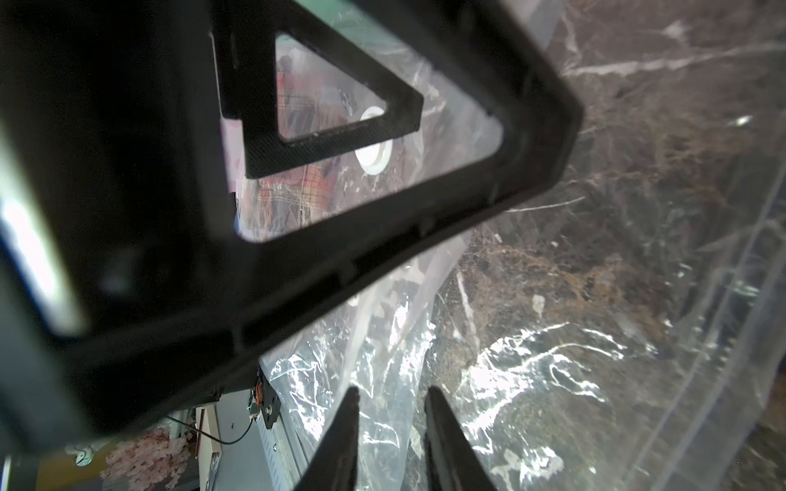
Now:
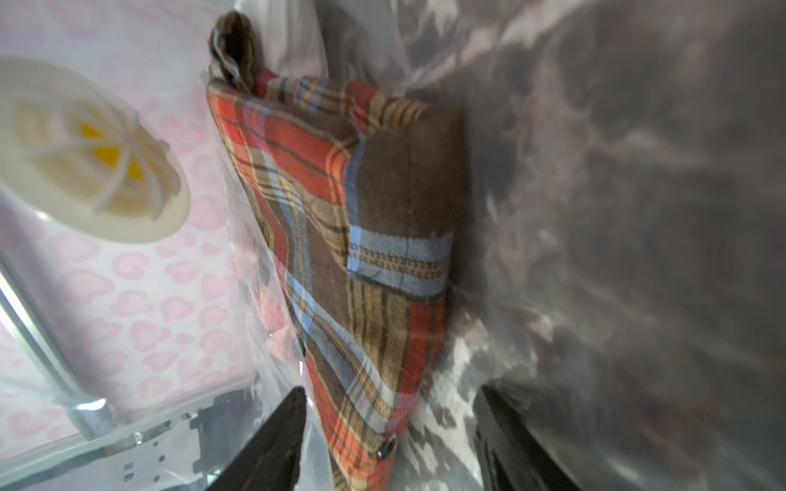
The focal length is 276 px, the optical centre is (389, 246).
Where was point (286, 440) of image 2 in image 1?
on the gripper
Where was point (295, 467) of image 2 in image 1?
on the gripper
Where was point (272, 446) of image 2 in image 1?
on the gripper
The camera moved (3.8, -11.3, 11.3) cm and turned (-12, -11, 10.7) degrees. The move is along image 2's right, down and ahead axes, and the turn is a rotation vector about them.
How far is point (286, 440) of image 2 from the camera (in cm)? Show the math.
Match in image 1: it moves with the camera, so can't triangulate
Depth ≈ 7.5 cm
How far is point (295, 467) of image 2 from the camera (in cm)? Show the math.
Match in image 1: it moves with the camera, so can't triangulate
Depth ≈ 8.4 cm
